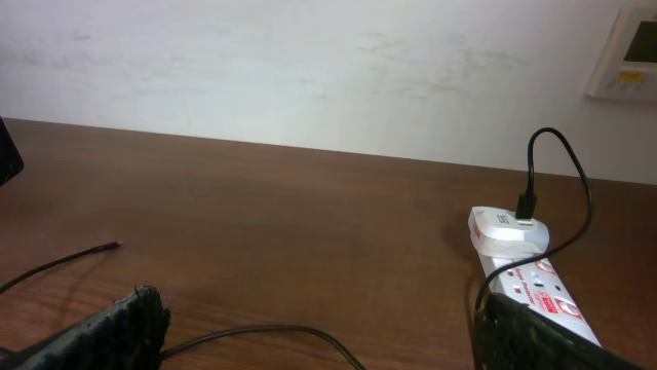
* **the socket strip side-to-side offset relative to the gripper:** Right by 19.1 cm
* **the white adapter at pixel 507,237 z-depth:** 33.2 cm
* **gripper approach offset of the socket strip:** 17.4 cm
* **the white adapter at pixel 507,237 horizontal offset from tool tip:** Right by 18.1 cm
